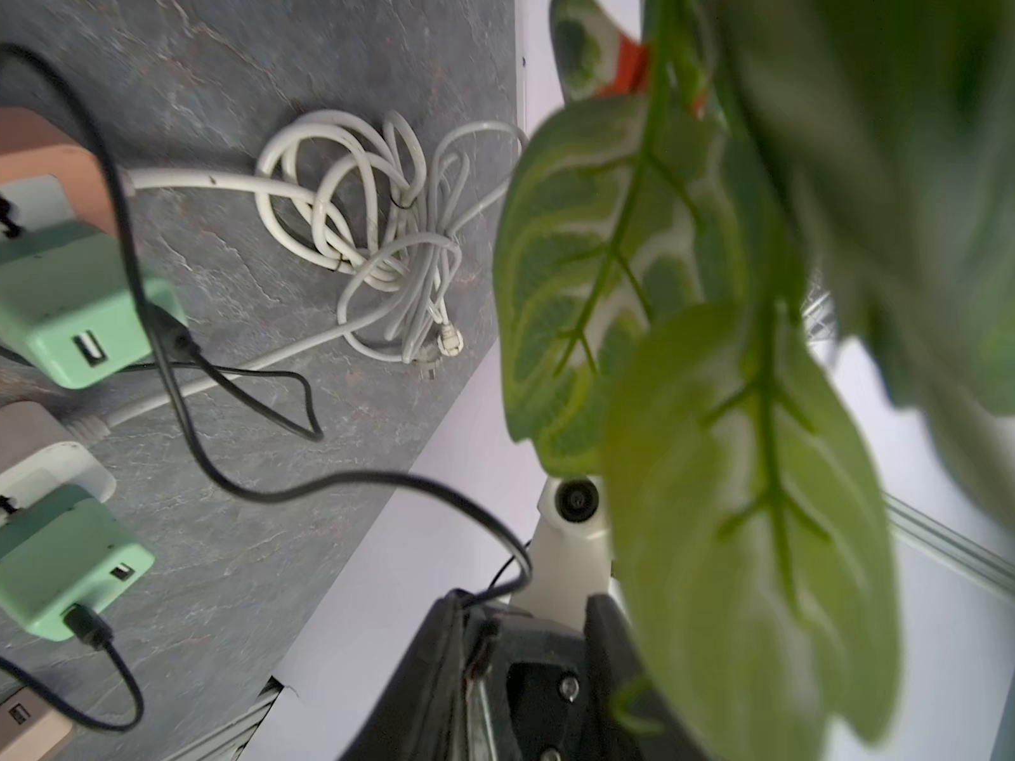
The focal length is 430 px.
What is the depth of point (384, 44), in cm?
26.7
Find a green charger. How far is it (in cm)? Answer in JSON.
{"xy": [46, 286], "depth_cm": 13.0}
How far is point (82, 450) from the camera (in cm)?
19.2
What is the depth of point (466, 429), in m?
0.746
